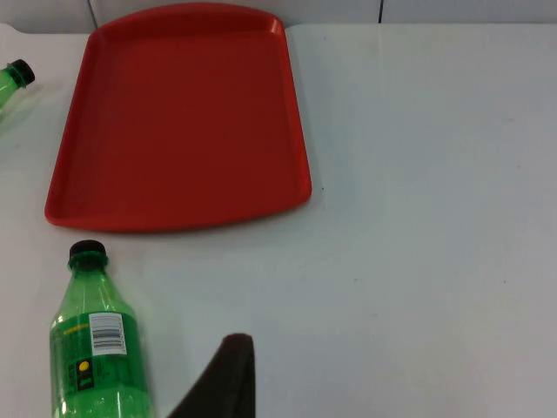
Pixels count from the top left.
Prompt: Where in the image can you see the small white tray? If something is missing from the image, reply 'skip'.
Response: skip

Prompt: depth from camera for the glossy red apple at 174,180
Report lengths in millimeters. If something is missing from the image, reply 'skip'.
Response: skip

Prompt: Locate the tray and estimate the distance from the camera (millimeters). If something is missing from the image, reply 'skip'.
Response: 178,114, 616 mm

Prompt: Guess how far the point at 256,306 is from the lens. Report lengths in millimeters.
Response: 447 mm

